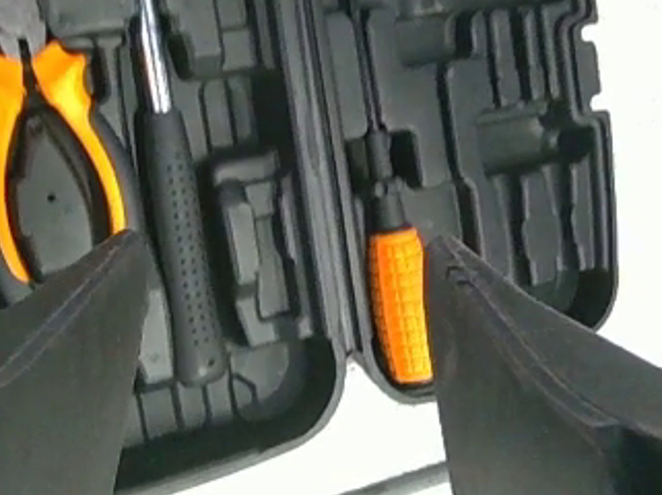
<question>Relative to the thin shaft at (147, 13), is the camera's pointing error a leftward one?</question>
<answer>no</answer>
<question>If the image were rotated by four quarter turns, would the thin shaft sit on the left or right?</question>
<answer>left</answer>
